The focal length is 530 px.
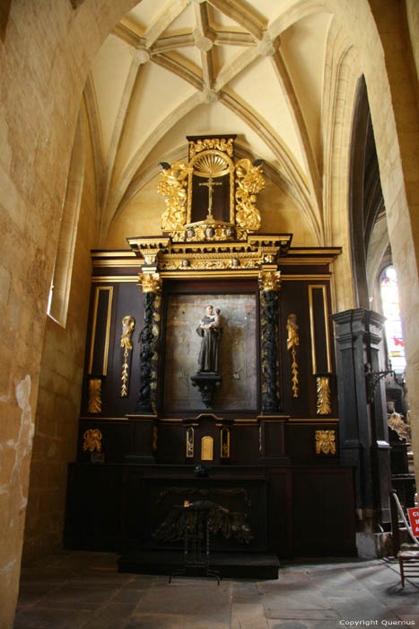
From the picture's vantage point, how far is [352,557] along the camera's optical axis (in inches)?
323

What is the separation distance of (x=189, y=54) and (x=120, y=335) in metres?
5.49

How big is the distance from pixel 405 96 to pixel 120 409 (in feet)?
23.3

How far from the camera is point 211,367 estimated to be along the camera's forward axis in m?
9.52

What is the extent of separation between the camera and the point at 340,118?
31.9ft

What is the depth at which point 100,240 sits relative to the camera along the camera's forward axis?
11.0 metres

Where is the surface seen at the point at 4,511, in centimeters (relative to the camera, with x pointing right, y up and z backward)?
(-145, -139, -374)

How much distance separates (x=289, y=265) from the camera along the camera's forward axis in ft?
34.2

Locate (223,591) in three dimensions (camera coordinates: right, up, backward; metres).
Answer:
(0.16, -3.11, -5.93)

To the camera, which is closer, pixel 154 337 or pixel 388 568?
pixel 388 568

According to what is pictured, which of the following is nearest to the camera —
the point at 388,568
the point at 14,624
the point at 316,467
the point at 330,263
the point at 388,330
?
the point at 14,624

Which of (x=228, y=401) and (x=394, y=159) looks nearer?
(x=394, y=159)

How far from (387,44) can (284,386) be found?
617 cm

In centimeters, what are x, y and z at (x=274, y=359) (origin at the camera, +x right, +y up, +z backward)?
(117, -81, -947)

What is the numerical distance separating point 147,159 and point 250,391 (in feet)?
17.8

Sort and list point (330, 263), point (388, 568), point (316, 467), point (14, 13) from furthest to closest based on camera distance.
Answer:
point (330, 263) > point (316, 467) > point (388, 568) > point (14, 13)

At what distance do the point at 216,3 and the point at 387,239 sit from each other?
25.4ft

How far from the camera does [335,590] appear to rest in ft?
19.6

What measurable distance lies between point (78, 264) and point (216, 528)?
5.20 meters

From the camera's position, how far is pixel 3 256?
3.72 m

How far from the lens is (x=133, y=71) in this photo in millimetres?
9836

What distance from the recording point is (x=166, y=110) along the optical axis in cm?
1084

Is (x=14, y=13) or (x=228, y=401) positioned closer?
(x=14, y=13)
